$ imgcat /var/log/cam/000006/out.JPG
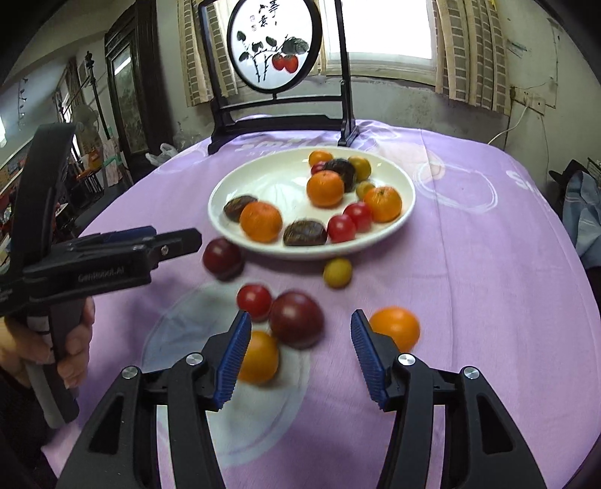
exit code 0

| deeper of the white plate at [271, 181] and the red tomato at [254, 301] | white plate |
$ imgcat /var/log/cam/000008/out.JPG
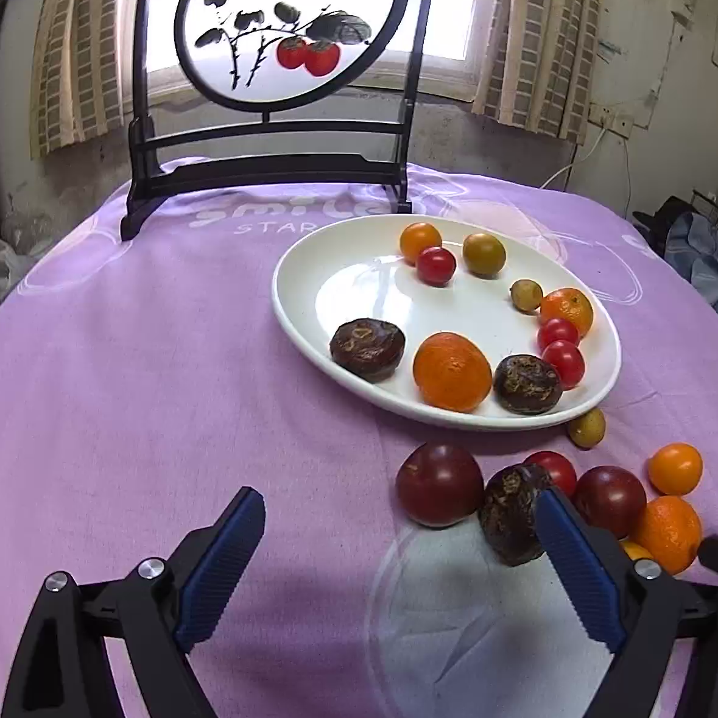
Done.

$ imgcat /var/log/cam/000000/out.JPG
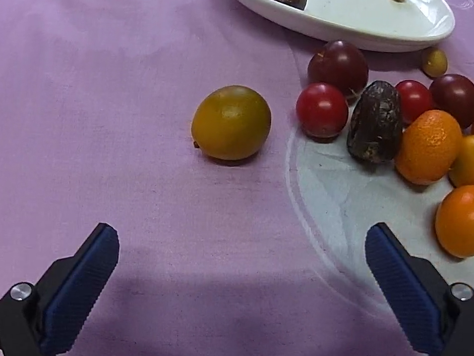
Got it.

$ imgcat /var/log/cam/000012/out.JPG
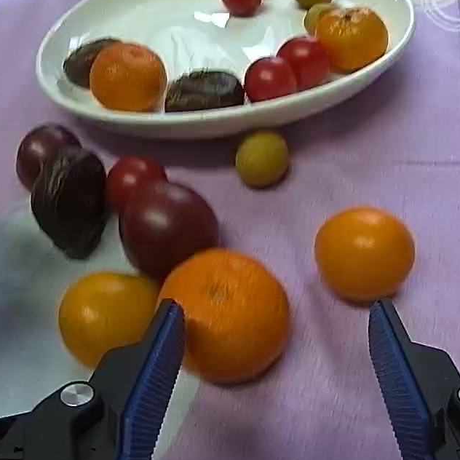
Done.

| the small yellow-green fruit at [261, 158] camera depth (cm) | 20.3 |
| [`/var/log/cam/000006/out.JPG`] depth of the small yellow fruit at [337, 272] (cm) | 19.1 |
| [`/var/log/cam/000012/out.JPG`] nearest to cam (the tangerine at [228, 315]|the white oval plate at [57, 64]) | tangerine |
